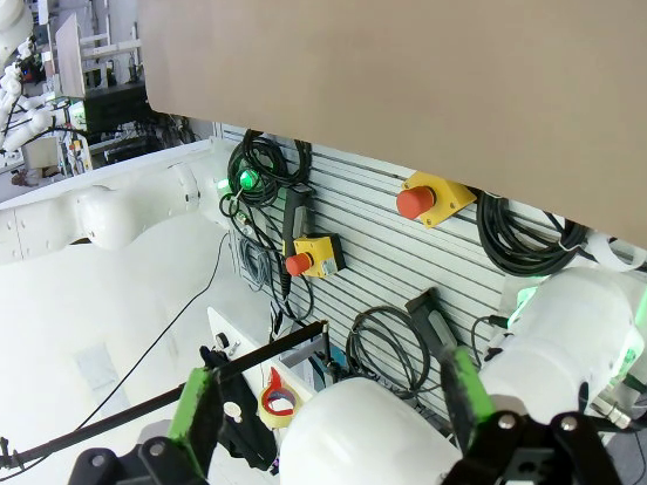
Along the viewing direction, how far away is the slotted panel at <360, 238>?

773 millimeters

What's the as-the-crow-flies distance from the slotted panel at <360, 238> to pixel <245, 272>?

516 millimeters

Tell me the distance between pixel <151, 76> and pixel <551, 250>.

926 millimeters

